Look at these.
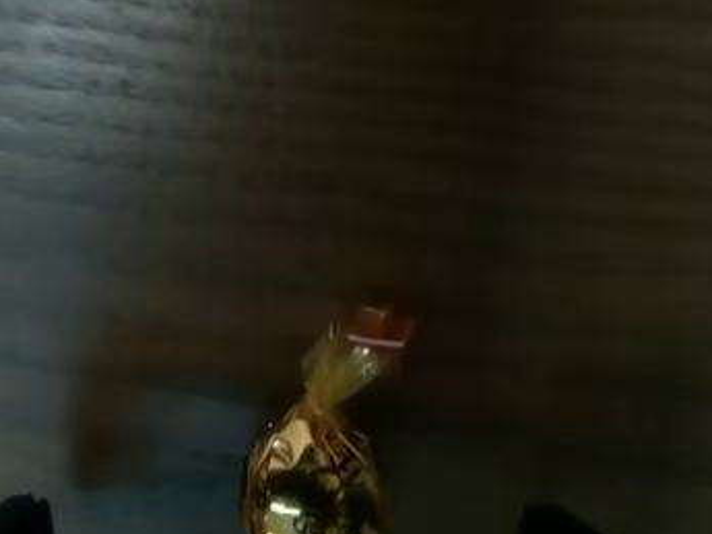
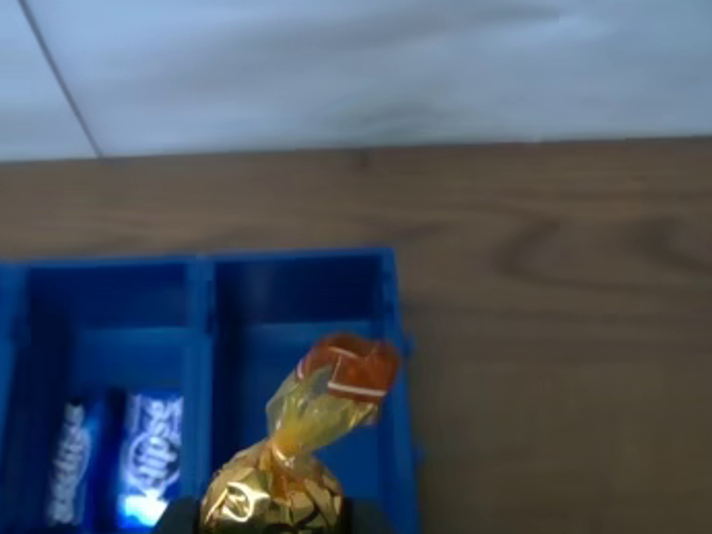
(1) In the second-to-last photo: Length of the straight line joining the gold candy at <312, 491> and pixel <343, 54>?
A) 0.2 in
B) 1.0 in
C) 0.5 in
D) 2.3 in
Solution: D)
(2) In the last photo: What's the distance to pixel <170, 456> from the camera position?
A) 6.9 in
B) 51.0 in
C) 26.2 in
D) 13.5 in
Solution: D)
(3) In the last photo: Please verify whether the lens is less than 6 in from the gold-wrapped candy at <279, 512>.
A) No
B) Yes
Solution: B)
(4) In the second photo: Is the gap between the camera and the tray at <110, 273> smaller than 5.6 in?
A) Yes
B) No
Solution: B)
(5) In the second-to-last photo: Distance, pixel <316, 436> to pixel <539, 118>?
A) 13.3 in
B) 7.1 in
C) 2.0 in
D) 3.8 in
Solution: C)
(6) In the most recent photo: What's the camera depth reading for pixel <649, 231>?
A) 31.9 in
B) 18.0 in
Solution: B)
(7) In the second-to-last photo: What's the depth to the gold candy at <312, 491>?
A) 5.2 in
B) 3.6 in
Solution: B)
